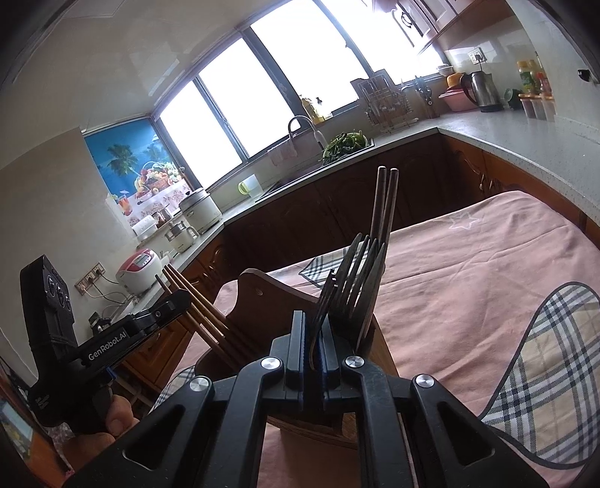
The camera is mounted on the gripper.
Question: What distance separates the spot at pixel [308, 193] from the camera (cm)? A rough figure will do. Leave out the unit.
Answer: 124

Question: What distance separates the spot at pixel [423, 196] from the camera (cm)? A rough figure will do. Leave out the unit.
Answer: 107

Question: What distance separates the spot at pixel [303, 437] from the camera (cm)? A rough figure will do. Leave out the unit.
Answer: 20

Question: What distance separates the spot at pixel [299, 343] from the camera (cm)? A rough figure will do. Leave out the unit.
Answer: 9

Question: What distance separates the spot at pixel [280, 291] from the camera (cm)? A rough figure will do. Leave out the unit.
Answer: 14

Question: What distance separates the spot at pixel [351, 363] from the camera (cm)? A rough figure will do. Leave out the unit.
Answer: 8

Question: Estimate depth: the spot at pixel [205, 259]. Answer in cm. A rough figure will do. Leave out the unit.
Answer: 130

